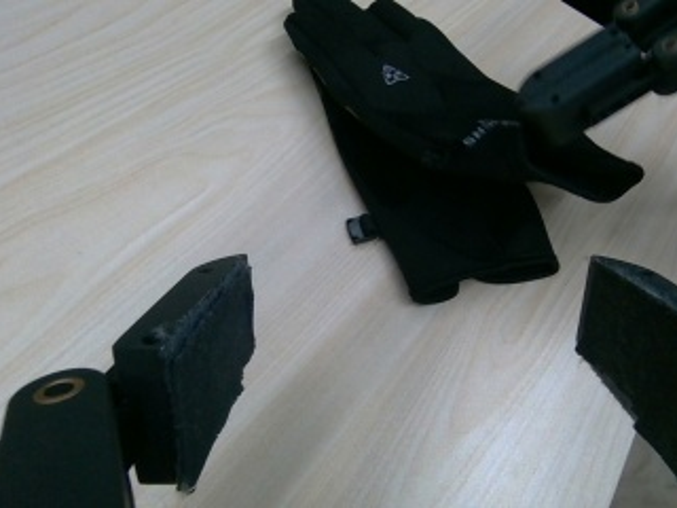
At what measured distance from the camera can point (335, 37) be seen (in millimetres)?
265

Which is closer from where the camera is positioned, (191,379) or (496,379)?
(191,379)

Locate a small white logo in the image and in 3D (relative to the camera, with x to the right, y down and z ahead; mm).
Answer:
(394, 73), at (31, -98, 246)

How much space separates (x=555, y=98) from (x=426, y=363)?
0.389ft

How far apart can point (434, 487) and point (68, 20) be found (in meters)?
0.309

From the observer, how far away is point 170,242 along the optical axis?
0.213 metres

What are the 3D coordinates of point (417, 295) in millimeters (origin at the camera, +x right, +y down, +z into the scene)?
(37, 19, 212)

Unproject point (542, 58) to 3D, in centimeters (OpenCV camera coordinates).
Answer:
(15.1, -14.5, 32.7)

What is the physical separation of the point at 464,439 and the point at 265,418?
82 millimetres

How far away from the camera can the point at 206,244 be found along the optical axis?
215 millimetres

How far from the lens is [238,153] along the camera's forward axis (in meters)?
0.243

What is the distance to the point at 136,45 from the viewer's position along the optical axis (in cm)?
27.1

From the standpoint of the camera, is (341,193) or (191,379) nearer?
(191,379)

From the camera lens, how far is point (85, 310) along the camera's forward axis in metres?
0.193

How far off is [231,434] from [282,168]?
0.131 metres

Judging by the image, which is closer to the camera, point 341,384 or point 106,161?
point 341,384

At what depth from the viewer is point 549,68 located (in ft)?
0.514

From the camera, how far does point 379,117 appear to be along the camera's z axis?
235 mm
